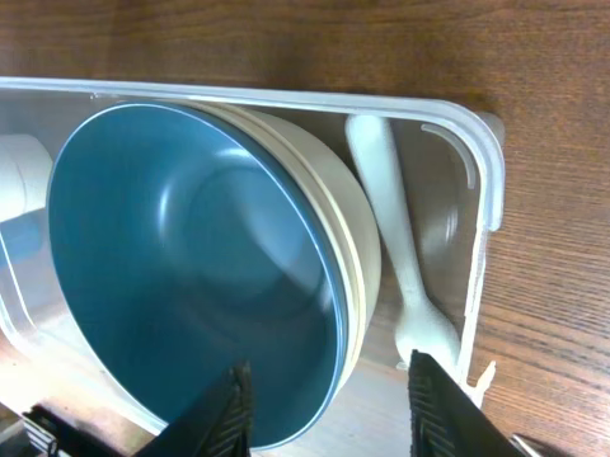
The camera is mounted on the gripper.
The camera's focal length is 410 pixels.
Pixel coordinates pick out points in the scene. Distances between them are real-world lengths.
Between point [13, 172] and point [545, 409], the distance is 37.7 centimetres.
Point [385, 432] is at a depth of 27.7 centimetres.
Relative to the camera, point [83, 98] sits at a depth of 32.9 centimetres.
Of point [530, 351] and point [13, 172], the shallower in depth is point [530, 351].
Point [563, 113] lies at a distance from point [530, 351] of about 11.8 centimetres.
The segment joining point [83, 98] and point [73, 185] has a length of 14.8 centimetres.
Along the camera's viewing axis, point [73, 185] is 21.7 centimetres out.
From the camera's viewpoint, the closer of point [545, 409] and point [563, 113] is point [563, 113].
